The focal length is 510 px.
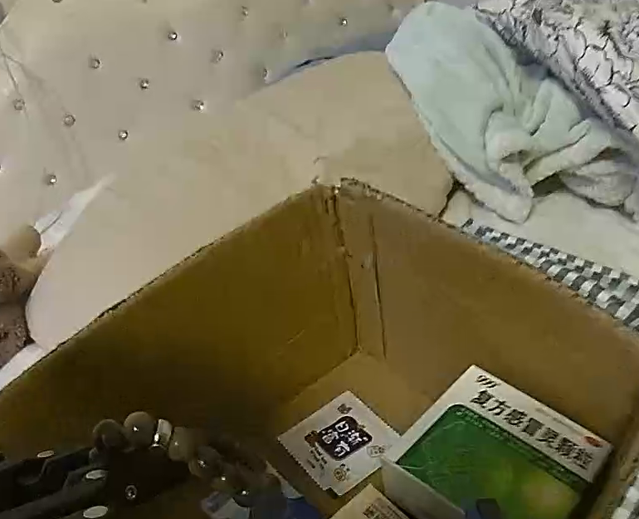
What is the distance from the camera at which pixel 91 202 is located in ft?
1.80

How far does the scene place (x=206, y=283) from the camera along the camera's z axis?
0.28 meters

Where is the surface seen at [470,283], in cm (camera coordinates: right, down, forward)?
(7.7, 1.1, 25.5)

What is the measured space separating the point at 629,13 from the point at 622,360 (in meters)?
0.47

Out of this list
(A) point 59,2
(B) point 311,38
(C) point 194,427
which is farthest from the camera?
(B) point 311,38

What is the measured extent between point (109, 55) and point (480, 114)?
81.4 cm

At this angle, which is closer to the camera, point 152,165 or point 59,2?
point 152,165

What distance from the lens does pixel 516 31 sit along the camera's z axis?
0.52 m

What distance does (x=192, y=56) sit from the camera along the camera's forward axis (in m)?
1.08

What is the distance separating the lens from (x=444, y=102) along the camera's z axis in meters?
0.54

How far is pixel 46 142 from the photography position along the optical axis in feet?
3.04

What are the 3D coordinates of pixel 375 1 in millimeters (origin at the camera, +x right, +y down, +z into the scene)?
(133, -745, 1325)

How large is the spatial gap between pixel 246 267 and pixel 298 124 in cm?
30.9

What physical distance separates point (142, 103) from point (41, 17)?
31.5 cm

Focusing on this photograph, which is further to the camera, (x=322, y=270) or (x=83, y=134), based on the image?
(x=83, y=134)

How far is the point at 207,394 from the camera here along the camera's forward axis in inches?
11.92

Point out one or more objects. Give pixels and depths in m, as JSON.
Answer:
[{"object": "towel", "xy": [506, 110], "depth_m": 0.528}]

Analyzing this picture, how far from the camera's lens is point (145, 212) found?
498 millimetres
